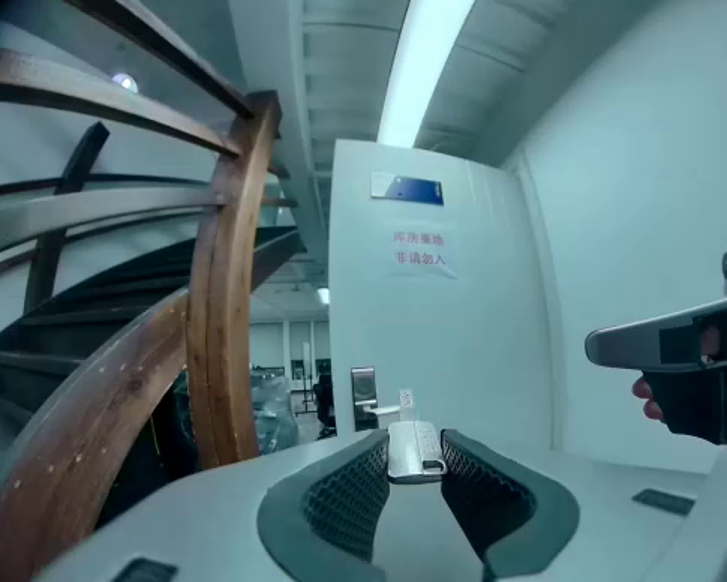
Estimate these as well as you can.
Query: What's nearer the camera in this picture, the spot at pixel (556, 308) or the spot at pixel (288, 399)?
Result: The spot at pixel (556, 308), it seems.
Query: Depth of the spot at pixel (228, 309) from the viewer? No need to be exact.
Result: Around 64 centimetres.
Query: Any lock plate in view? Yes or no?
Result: Yes
